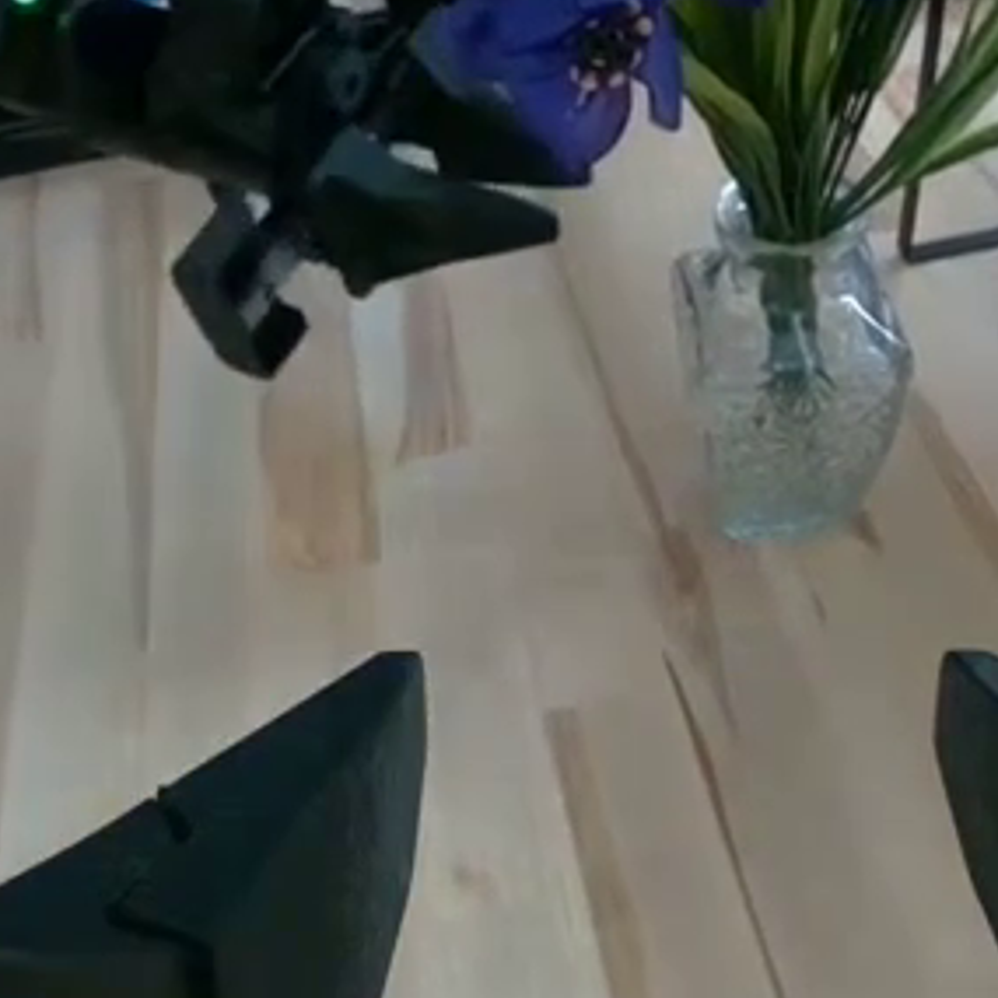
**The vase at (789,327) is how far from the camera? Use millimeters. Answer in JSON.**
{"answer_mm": 340}

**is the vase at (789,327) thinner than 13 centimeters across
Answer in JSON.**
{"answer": true}

